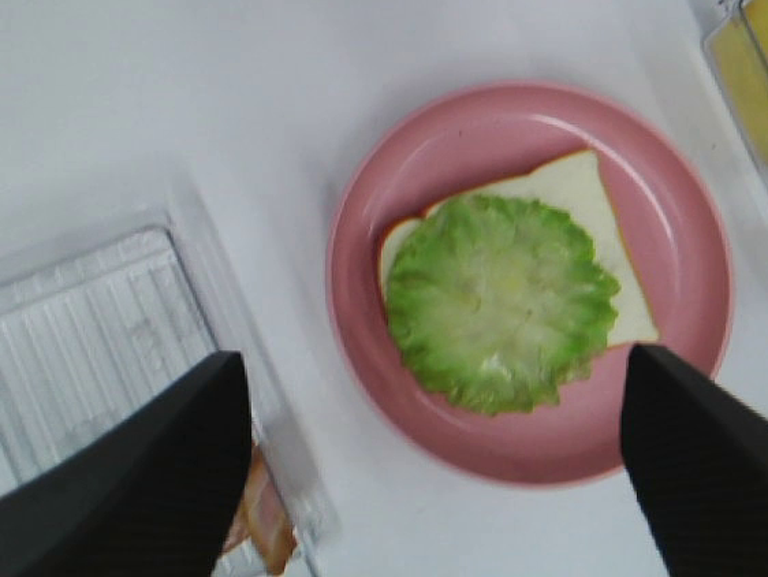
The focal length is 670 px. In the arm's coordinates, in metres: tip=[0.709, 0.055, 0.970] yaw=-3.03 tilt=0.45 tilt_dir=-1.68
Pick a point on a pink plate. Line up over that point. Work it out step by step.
Pink plate: at (481, 136)
Spot straight below the gripper: (378, 312)
Gap right in the image ≈ 0.054 m
Gap up in the image ≈ 0.096 m
Image right, in the arm's axes = (cos(yaw), sin(yaw)) = (cos(-3.03), sin(-3.03)) = (-0.994, -0.111)
Image up, in the arm's axes = (-sin(yaw), cos(yaw)) = (0.111, -0.994)
Move = gap right * image right + gap up * image up = 0.054 * (-0.994, -0.111) + 0.096 * (0.111, -0.994) = (-0.043, -0.101) m
New position = tip + move = (0.709, 0.055) + (-0.043, -0.101) = (0.666, -0.046) m
Distance to move = sqrt((-0.043)^2 + (-0.101)^2) = 0.110 m
Lined up already (within 0.02 m)? 0.110 >= 0.02, so no
